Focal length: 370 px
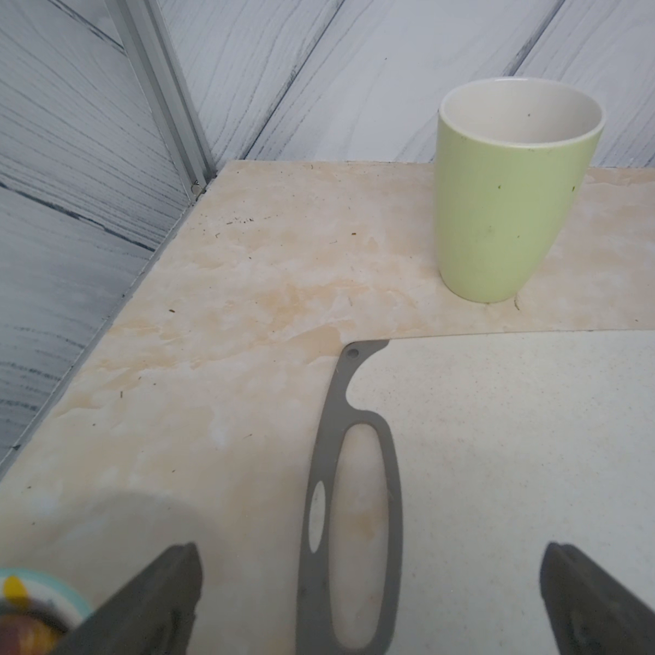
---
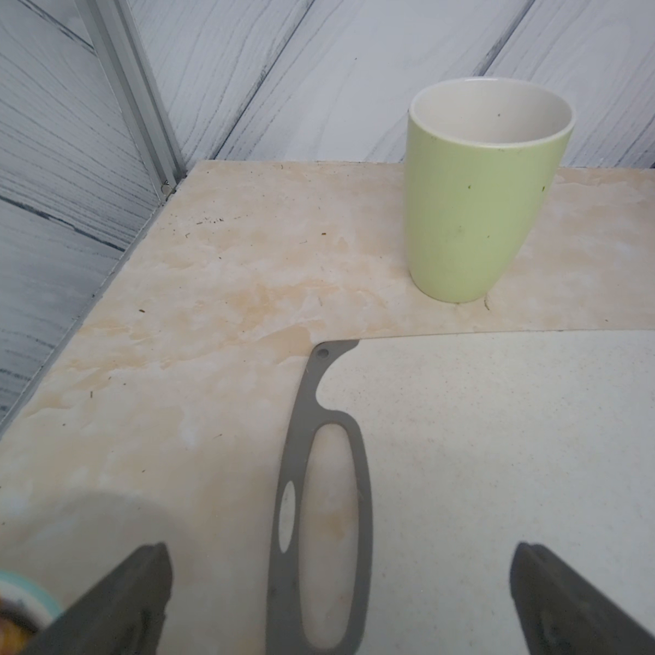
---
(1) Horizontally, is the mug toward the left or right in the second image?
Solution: Right
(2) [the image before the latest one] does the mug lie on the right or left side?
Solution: Right
